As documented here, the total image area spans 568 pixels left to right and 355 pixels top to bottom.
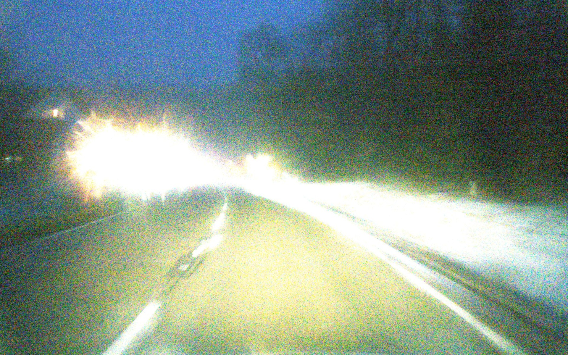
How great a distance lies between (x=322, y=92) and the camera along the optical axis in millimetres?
45469

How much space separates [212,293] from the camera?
6.48m

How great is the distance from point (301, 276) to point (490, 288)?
8.79 ft

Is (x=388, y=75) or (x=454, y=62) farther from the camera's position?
(x=388, y=75)

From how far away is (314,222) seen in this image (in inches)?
617

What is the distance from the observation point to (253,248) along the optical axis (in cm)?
988

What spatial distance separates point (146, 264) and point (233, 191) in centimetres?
4941

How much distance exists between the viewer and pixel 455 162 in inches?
700

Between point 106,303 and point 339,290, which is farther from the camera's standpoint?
point 339,290

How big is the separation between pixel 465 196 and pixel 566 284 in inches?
338

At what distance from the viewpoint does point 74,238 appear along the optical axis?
10.8m

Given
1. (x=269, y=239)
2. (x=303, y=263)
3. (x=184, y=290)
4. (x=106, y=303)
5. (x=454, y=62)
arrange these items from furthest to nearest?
(x=454, y=62) → (x=269, y=239) → (x=303, y=263) → (x=184, y=290) → (x=106, y=303)

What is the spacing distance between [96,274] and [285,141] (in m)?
45.0

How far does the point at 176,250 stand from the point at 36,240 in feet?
11.4

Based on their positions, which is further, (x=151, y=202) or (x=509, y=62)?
(x=151, y=202)

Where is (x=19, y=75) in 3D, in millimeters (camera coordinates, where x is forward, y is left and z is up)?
(24181, 13635, 4797)

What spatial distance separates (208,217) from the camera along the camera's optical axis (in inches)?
625

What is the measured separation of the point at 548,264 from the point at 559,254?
33 cm

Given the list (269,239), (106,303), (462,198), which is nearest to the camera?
(106,303)

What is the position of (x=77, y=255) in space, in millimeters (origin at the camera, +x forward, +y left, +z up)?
(8672, 3837, -1396)

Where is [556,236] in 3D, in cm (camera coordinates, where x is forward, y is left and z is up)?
(862, -484, -107)

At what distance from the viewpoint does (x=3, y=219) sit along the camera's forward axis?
1269 cm

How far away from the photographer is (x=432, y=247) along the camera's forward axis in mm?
10907
